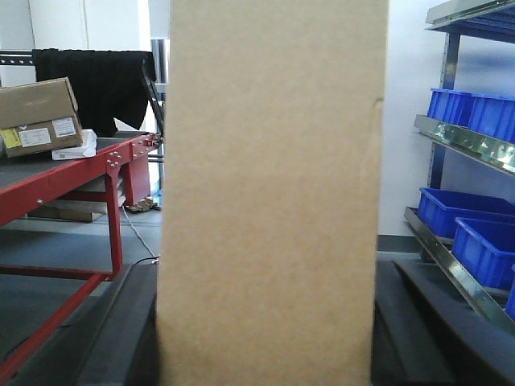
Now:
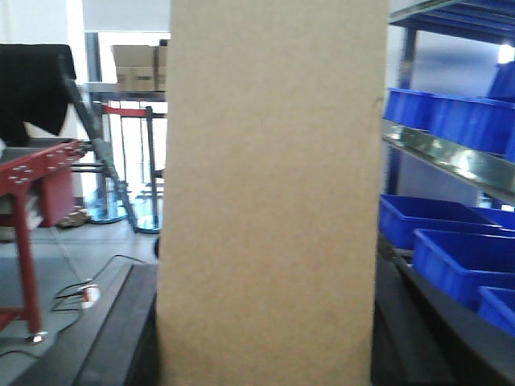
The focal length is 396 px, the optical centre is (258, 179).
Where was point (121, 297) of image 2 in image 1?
on the gripper
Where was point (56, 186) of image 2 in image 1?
[137, 172]
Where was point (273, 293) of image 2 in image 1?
moved
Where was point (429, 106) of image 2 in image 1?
[468, 105]
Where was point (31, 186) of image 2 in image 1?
[120, 170]
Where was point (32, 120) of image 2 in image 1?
[117, 116]
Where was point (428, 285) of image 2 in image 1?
on the gripper
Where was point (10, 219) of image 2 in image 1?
[103, 196]
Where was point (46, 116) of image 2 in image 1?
[129, 112]
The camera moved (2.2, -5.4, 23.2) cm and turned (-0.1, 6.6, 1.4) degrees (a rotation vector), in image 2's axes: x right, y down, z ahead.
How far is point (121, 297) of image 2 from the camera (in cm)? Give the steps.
In image 1: it moves with the camera, so can't triangulate
Estimated depth: about 8.8 cm
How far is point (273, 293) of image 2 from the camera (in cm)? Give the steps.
In image 1: it moved, so can't triangulate
Estimated depth: about 8.4 cm
